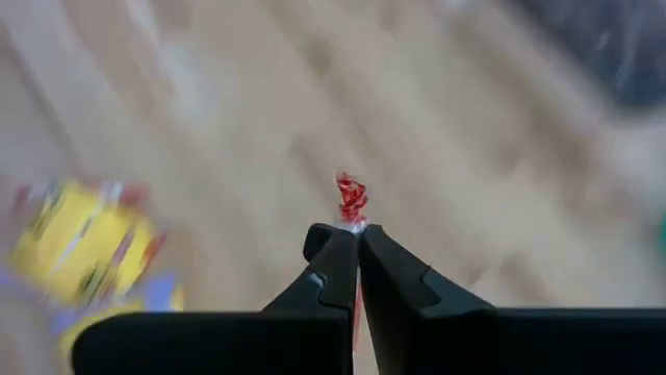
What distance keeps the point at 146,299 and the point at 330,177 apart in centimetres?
14.7

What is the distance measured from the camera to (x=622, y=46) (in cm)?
22.2

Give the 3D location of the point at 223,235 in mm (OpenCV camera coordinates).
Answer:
(-73, 34, 233)

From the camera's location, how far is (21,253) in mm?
215

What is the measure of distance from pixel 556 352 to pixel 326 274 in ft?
0.14

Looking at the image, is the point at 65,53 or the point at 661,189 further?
the point at 65,53

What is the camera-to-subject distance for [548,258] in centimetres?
23.0

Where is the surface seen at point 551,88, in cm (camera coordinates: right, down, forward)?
(16.9, -7.5, 25.7)

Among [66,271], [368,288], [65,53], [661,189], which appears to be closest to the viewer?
[368,288]

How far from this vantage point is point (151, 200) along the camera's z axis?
0.24 metres

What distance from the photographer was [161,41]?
26.3cm

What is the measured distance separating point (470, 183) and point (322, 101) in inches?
4.85

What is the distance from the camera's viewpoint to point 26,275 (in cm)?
22.6

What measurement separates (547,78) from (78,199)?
35.3 centimetres

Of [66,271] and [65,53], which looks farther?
[65,53]

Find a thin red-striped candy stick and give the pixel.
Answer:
(352,198)

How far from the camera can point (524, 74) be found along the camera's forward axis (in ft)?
0.85

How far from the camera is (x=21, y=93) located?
0.25 metres
